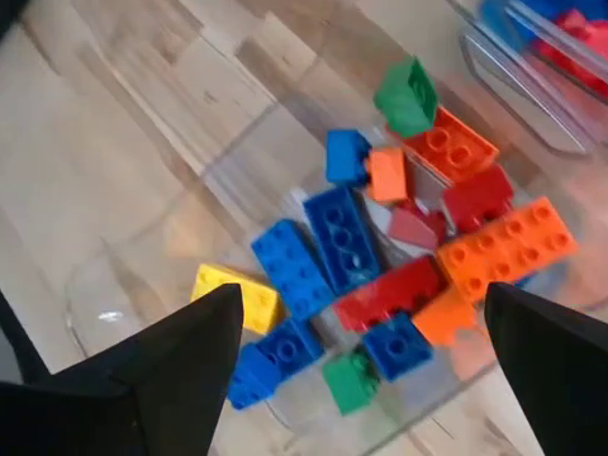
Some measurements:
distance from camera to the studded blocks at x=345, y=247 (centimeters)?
The depth is 25.5 centimeters.
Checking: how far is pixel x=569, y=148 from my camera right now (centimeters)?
It's 24.3 centimeters away.
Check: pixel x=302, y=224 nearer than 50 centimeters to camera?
yes
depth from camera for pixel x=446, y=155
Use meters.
The camera is 0.241 meters from pixel x=446, y=155.
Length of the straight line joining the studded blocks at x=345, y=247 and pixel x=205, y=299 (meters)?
Straight line: 0.166 meters.
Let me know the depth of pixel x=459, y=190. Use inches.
Looks like 8.0 inches.
